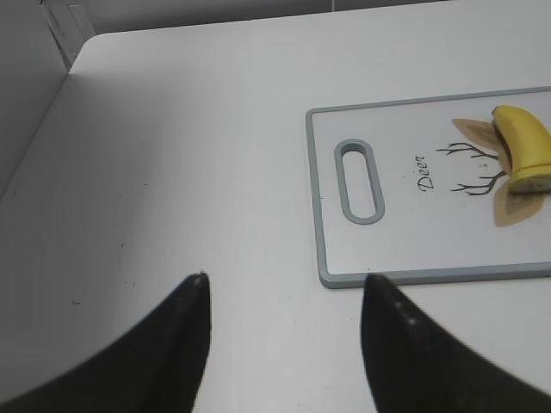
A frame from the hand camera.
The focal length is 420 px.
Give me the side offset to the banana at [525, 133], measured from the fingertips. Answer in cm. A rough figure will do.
23 cm to the right
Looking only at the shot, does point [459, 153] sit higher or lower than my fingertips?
higher
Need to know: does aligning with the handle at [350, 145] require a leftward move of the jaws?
no
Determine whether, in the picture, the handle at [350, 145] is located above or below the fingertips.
above
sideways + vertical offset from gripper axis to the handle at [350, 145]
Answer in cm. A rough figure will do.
7 cm to the right / 4 cm down
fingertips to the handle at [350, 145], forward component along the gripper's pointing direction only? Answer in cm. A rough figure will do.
approx. 34 cm
